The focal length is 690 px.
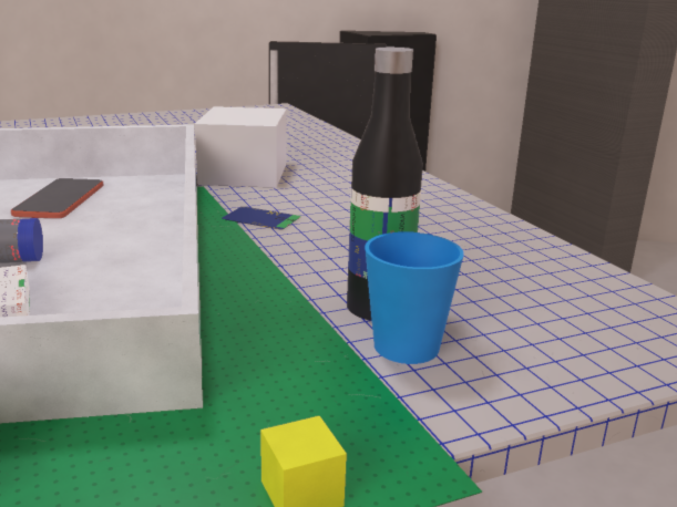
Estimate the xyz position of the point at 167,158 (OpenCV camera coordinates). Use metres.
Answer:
(-0.251, -0.139, 0.997)

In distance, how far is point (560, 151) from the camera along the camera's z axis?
8.629 ft

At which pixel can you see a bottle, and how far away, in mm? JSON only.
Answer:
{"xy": [383, 172], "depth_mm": 562}

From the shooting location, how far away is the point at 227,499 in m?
0.402

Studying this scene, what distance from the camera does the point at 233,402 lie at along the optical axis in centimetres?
49.1

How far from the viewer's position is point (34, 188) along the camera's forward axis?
926 mm

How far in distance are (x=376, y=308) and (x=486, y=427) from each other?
0.123 m

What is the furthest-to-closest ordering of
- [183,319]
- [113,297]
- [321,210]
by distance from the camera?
[321,210], [113,297], [183,319]

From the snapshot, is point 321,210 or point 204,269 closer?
point 204,269

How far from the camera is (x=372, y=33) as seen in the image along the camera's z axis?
274.7cm

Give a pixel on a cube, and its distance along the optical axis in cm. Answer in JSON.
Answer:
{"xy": [303, 468], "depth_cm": 37.8}

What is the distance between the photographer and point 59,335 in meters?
0.441

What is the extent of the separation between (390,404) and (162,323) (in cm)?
17.2

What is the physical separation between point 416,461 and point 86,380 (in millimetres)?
224

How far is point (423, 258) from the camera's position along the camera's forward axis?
22.71 inches

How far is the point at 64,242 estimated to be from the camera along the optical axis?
74.9 cm

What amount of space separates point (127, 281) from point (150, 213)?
0.204m

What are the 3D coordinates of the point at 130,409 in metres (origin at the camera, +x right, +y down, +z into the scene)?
(-0.145, 0.108, 0.472)

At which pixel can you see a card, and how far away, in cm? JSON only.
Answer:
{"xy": [262, 217], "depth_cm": 85.1}
